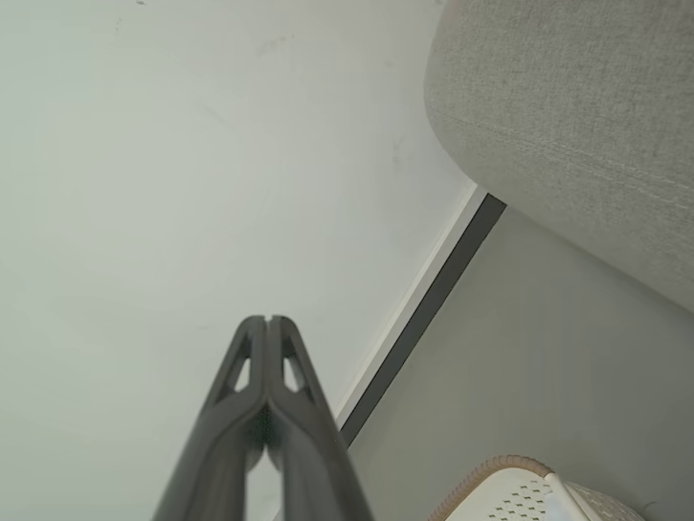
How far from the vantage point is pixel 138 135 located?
1.961ft

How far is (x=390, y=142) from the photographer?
2.275 feet

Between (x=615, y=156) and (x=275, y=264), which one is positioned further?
(x=275, y=264)

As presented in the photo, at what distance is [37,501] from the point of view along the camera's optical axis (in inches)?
30.68

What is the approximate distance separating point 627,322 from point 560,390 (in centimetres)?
10.9

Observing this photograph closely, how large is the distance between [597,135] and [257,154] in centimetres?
47.8

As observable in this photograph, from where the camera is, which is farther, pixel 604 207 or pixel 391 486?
pixel 391 486

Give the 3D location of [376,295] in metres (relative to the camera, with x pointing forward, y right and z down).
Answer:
(0.786, 0.045, 0.058)

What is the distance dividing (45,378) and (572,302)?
791 mm

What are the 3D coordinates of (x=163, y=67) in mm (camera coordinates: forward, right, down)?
(577, -231, -243)

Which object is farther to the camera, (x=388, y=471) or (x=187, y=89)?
(x=388, y=471)

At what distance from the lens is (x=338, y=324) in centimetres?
79.0

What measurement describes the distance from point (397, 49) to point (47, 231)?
0.538m

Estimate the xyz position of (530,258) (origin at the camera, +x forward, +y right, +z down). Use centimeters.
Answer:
(71.9, 25.9, -0.2)

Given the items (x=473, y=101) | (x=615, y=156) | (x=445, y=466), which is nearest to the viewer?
(x=615, y=156)

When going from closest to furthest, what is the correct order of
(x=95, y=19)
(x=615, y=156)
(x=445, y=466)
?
(x=615, y=156) → (x=95, y=19) → (x=445, y=466)

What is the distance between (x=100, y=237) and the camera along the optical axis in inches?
24.90

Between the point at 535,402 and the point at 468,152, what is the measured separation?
38.5 cm

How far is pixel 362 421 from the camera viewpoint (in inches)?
34.48

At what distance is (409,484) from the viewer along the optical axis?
2.506 ft

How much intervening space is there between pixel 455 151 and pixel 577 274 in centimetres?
32.0

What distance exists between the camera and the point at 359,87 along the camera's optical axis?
2.141 feet

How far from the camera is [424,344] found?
0.861 meters
